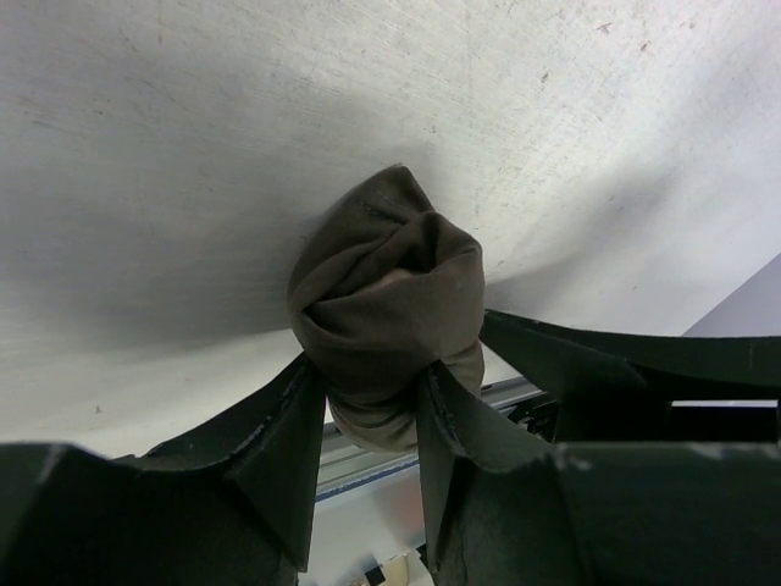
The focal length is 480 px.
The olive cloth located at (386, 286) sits 1.4 in from the gripper's fingertips.
